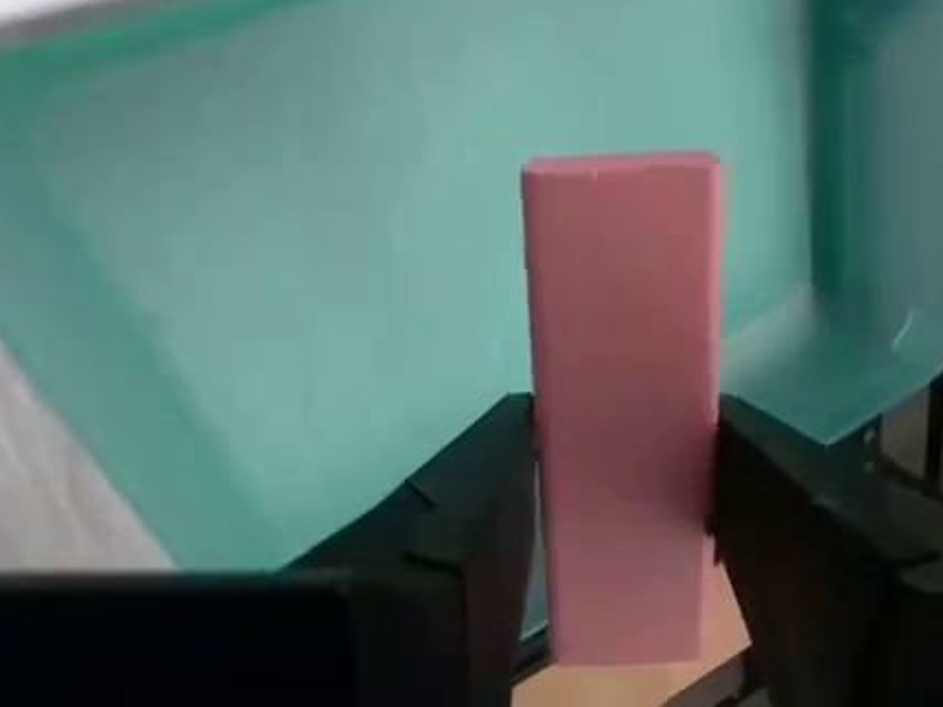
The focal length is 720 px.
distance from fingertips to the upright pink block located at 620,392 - 1.7 cm
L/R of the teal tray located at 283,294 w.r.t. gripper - left
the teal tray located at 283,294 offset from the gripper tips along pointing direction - 10.2 cm
